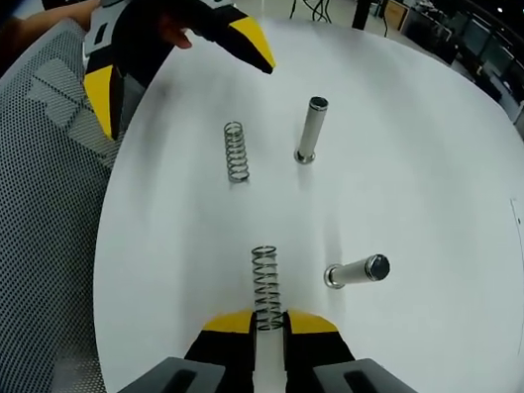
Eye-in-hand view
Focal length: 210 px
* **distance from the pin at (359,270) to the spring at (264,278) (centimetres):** 6.3
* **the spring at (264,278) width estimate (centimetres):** 1.6
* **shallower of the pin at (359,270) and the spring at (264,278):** pin
